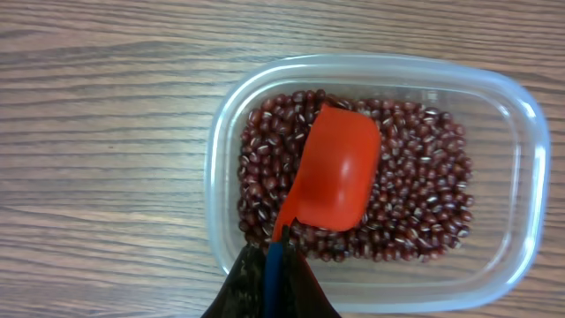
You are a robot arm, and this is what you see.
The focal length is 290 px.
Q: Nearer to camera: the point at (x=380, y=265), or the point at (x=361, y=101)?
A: point at (x=361, y=101)
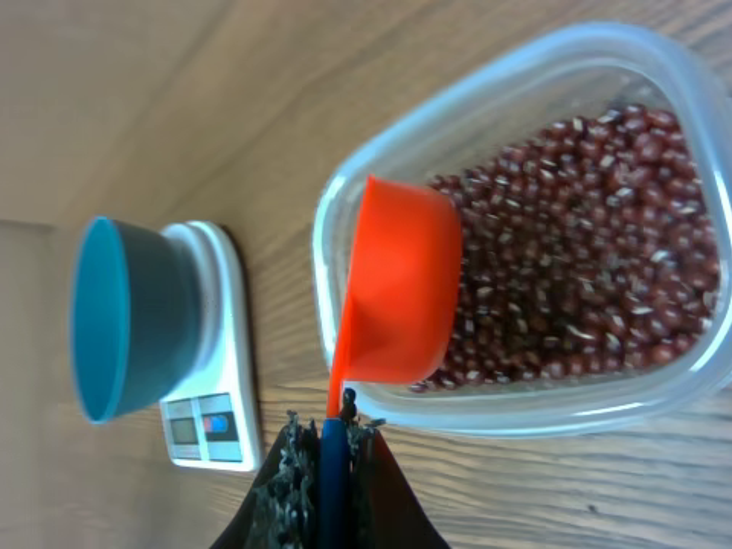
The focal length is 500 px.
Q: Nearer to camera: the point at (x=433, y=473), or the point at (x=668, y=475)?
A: point at (x=668, y=475)
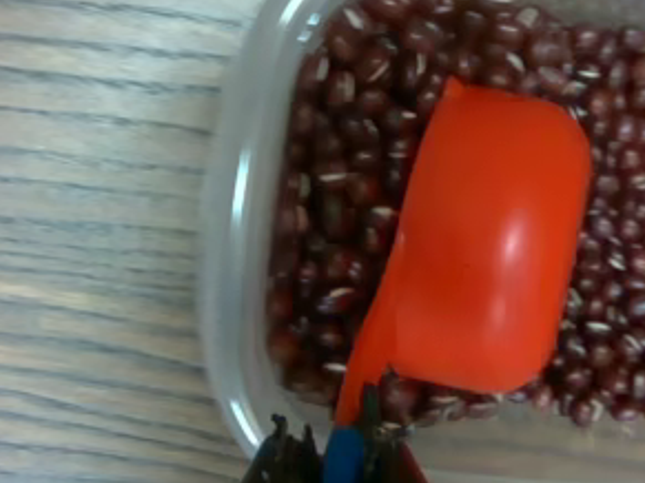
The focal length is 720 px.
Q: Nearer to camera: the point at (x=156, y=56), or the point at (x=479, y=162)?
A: point at (x=479, y=162)
